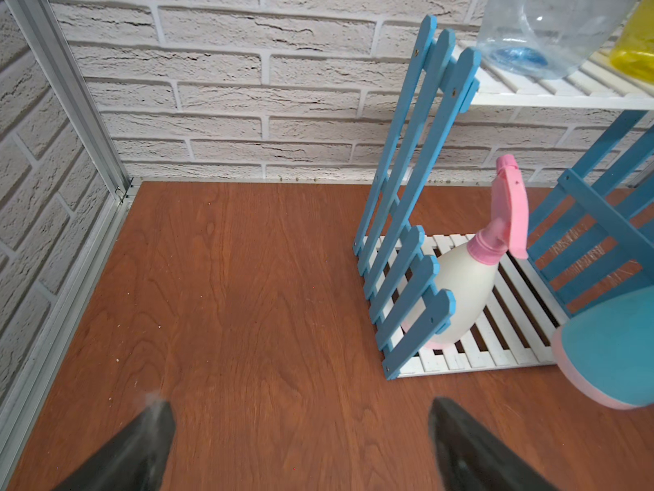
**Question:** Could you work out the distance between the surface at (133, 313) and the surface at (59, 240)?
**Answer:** 7 inches

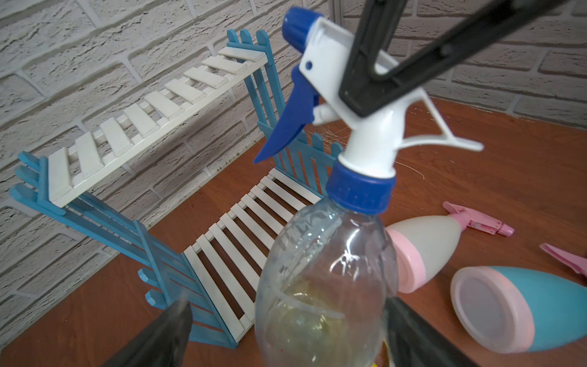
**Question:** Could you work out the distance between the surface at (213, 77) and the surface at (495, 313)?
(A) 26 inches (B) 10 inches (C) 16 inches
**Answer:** (C) 16 inches

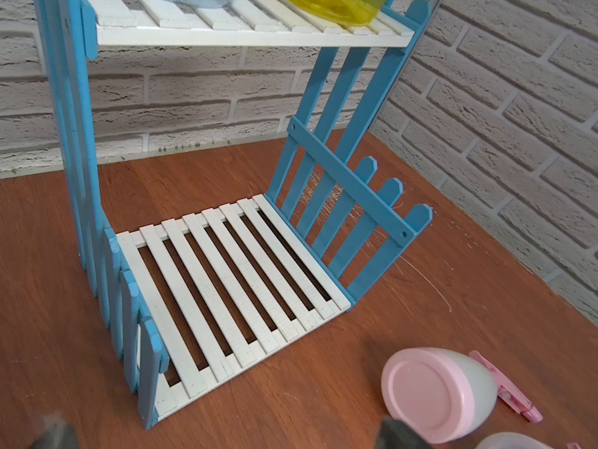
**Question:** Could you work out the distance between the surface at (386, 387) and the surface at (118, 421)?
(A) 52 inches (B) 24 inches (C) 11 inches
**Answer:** (C) 11 inches

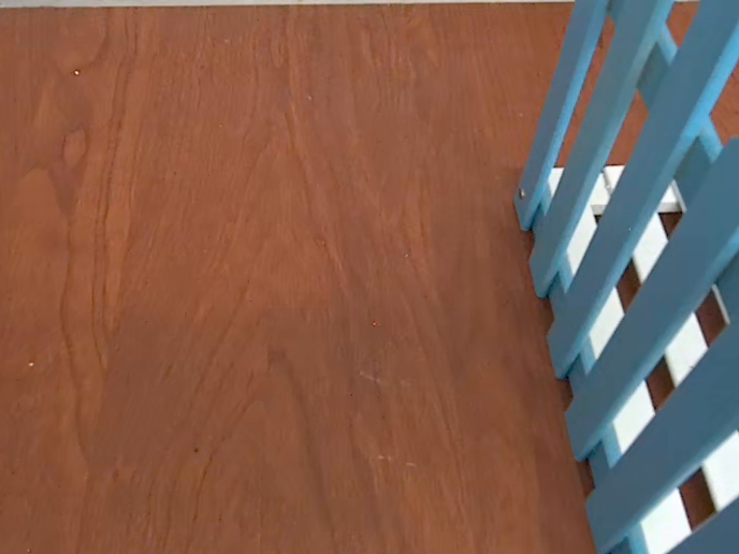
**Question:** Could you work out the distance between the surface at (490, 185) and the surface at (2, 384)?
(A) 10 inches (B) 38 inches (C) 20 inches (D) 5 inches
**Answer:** (A) 10 inches

